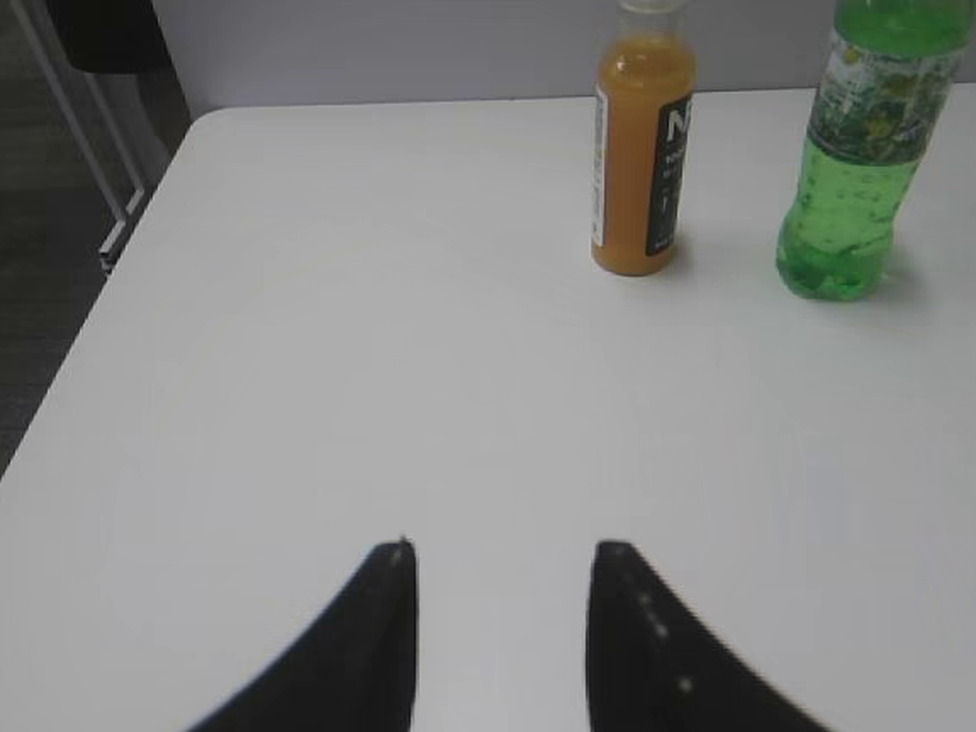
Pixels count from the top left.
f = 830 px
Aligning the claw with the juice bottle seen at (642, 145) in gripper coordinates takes 7.8 cm to the right and 3.6 cm up.
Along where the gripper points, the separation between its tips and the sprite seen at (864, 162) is 31.9 cm.
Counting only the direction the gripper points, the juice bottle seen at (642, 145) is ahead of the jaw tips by 35.4 cm.
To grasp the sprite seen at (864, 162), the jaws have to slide right.
